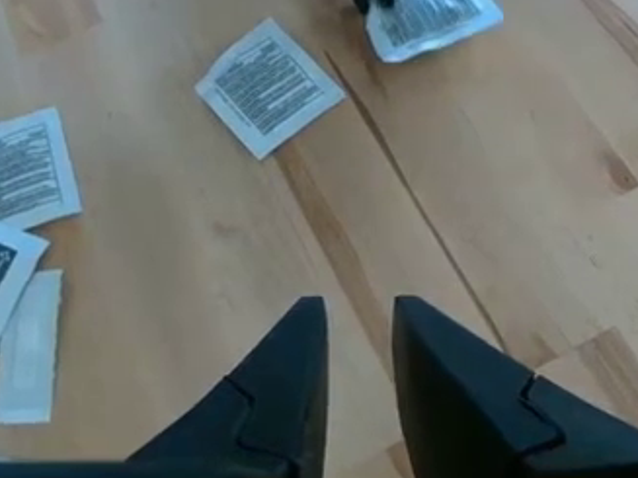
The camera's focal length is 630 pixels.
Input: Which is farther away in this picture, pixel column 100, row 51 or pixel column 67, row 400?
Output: pixel column 100, row 51
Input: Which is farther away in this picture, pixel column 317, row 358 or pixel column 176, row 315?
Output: pixel column 176, row 315
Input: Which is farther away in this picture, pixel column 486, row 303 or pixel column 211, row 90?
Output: pixel column 211, row 90
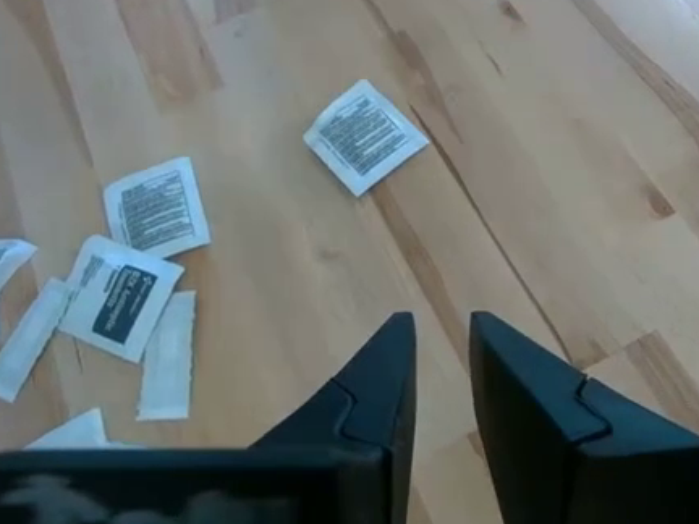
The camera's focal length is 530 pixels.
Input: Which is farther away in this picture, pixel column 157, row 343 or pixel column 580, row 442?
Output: pixel column 157, row 343
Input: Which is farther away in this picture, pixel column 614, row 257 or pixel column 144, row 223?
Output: pixel column 144, row 223
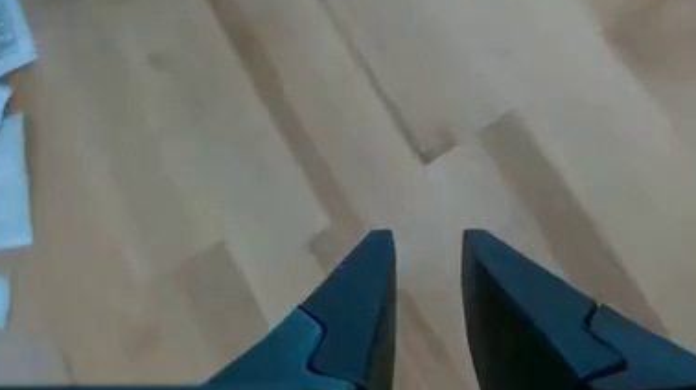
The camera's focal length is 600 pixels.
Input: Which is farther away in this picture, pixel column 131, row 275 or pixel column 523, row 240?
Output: pixel column 131, row 275
